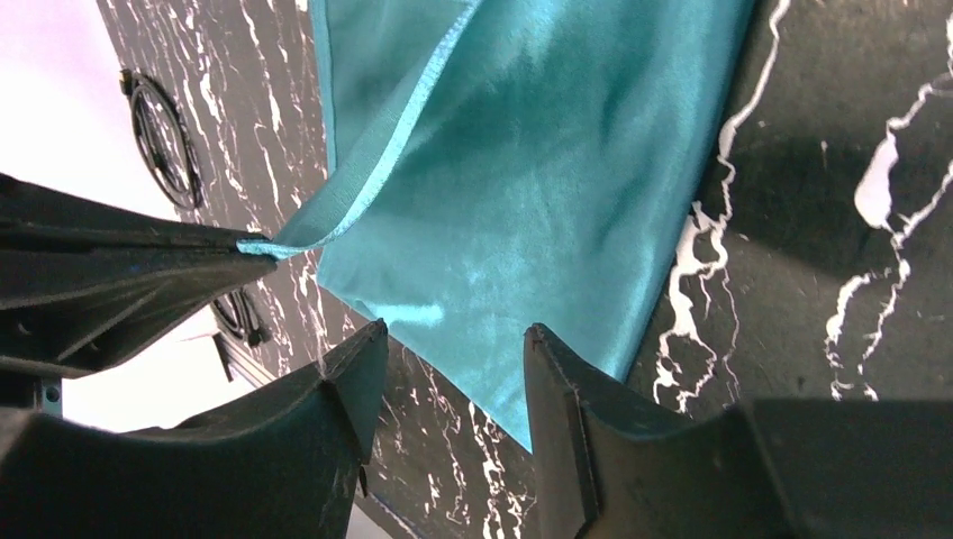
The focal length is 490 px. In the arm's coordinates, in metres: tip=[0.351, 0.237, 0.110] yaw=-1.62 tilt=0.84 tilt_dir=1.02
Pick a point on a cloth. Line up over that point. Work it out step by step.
Cloth: at (524, 111)
Spot straight below the gripper: (608, 240)
Offset right in the picture ≈ -0.046 m
Offset up in the picture ≈ 0.048 m
Picture right, in the arm's axes = (cos(yaw), sin(yaw)) = (cos(-1.62), sin(-1.62)) = (-0.049, -0.999)
Picture up, in the arm's axes = (-sin(yaw), cos(yaw)) = (0.999, -0.049)
Move = offset right · picture right + offset up · picture up = -0.046 · (-0.049, -0.999) + 0.048 · (0.999, -0.049) = (0.050, 0.044) m
Target = tip + move = (0.351, 0.237) + (0.050, 0.044) = (0.401, 0.281) m
Length of the move = √(0.050² + 0.044²) = 0.067 m
Already lined up (within 0.02 m)? 0.067 ≥ 0.02, so no
